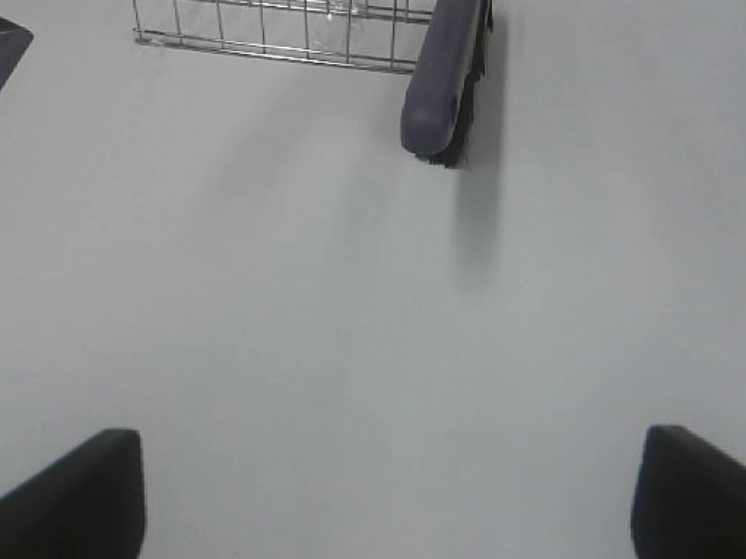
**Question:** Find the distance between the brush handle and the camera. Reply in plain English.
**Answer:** 40.2 centimetres, roughly.

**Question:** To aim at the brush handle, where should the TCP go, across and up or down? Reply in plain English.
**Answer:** Roughly 3.5 centimetres right and 4.3 centimetres up.

